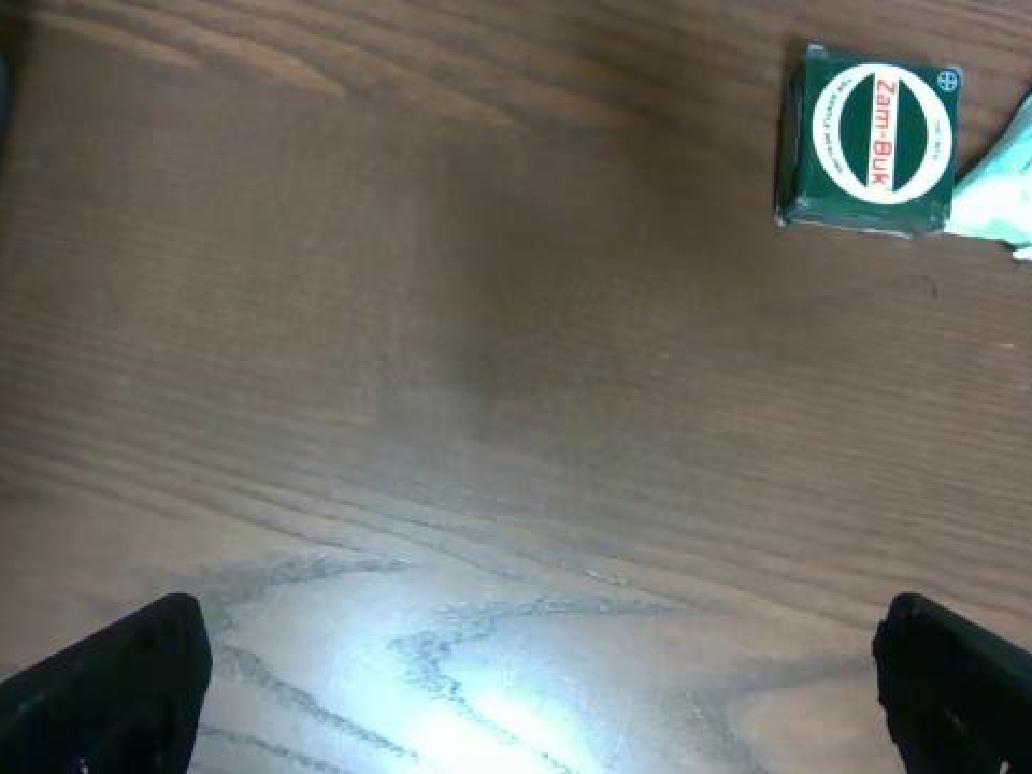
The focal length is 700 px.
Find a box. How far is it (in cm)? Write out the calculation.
Position in the image: (867, 136)
Opposite edges: (781, 133), (952, 148)
Span in the image = √((952 - 781)² + (148 - 133)²) = 172 px
Real span ≈ 6.3 cm
Distance = focal length × real span / span in the image = 700 × 6.3 / 172 = 25.6 cm
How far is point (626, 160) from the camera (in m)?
0.288
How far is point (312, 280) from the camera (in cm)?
28.1
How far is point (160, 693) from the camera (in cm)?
8.7
